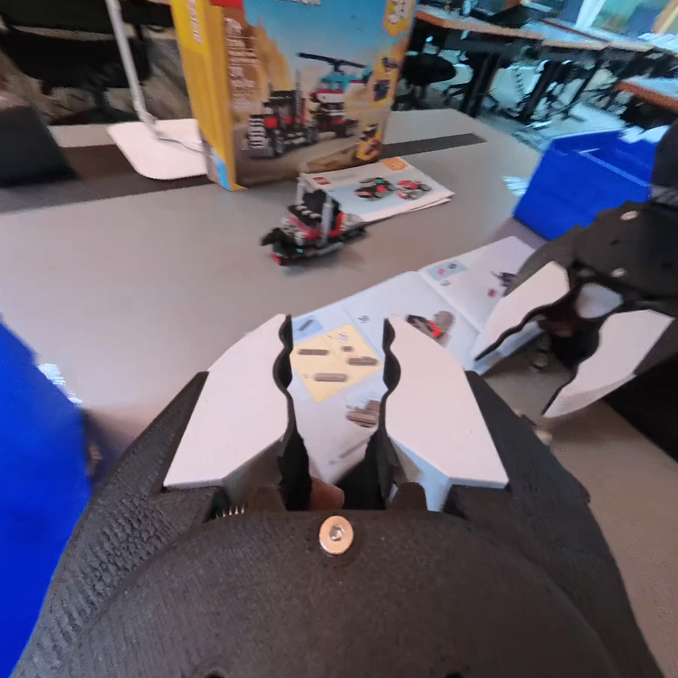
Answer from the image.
How far off is point x=128, y=478 from whoever took this picture? Use centimetres. Round it. Format: JSON
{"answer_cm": 6}

What's farther from the viewpoint: point x=295, y=224 or point x=421, y=35? Format: JSON
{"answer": "point x=421, y=35"}

Of point x=605, y=607 and point x=556, y=201, is the latter farther from the camera? Format: JSON
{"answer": true}

Seen from the camera, which is farther off, point x=499, y=202 or point x=597, y=495? Format: JSON
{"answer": "point x=499, y=202"}

Give me the direct distance from point x=499, y=202 to point x=556, y=201. Use centimetres. Round it. Format: JSON
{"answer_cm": 10}

If you stretched a string from point x=605, y=607 straight to point x=421, y=35, how long would it be? Use centimetres. Round it. Format: JSON
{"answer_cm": 316}

